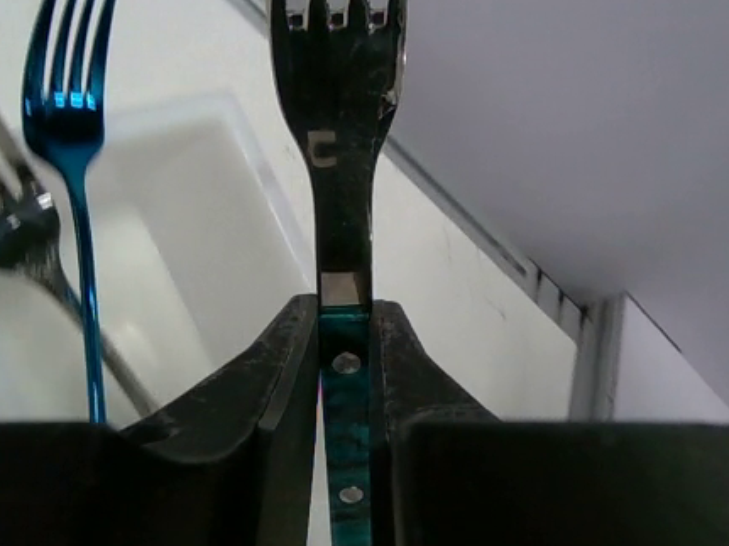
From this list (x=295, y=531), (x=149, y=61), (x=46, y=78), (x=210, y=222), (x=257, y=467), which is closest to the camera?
(x=257, y=467)

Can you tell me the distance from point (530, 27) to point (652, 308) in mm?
283

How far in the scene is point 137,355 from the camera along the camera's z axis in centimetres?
27.0

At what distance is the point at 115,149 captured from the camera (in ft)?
0.672

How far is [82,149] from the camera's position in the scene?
191 millimetres

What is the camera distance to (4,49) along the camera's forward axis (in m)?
0.270

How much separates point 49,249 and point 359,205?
114 mm

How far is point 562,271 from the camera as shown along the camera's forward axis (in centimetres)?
54.5

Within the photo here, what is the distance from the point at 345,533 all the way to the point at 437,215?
312mm

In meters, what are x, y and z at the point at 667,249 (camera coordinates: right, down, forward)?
(0.233, -0.018, 0.506)

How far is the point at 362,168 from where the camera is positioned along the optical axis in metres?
0.122

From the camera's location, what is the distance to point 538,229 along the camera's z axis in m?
0.516

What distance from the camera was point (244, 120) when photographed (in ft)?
0.795

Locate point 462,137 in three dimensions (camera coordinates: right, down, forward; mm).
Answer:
(70, -97, 469)

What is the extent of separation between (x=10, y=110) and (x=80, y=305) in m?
0.112

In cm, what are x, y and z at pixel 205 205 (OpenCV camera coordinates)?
(-5.9, -2.5, 24.6)

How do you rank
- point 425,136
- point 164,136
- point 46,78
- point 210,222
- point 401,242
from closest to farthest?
point 46,78 < point 164,136 < point 210,222 < point 401,242 < point 425,136

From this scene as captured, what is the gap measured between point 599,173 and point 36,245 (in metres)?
0.387

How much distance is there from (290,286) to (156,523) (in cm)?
19.7

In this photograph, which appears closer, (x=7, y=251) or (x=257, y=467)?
(x=257, y=467)

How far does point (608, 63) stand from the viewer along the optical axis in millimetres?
404

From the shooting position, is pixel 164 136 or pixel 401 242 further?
pixel 401 242

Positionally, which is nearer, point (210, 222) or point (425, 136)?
point (210, 222)
